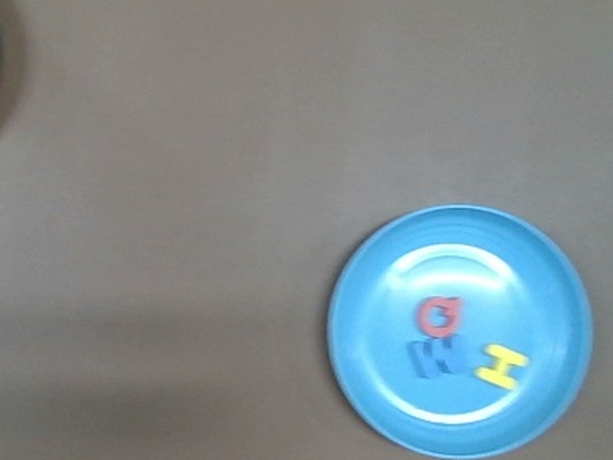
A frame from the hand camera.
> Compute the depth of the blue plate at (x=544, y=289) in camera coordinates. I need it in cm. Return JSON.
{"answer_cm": 49.9}
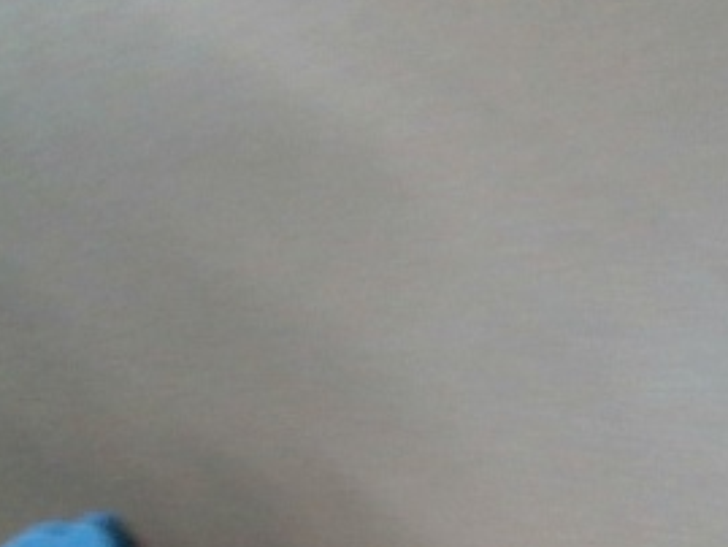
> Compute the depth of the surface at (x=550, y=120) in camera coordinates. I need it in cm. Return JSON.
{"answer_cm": 17.8}
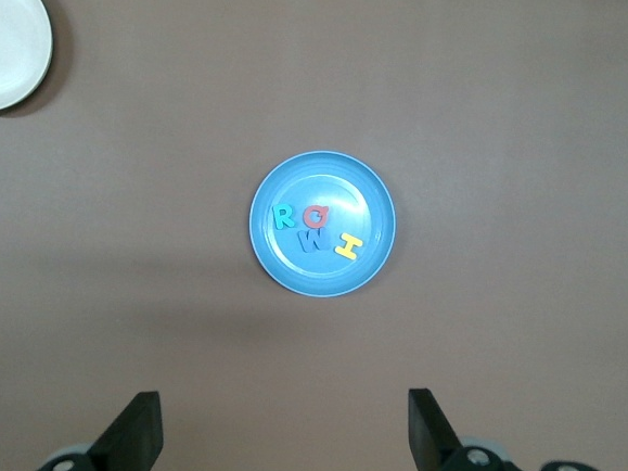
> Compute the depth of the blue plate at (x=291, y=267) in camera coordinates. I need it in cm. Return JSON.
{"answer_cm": 58.6}
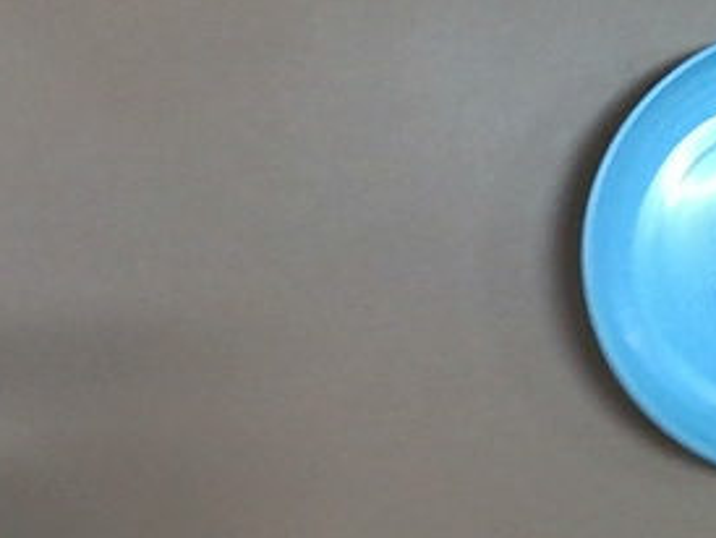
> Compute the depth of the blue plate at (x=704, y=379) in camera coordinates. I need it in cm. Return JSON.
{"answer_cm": 47.7}
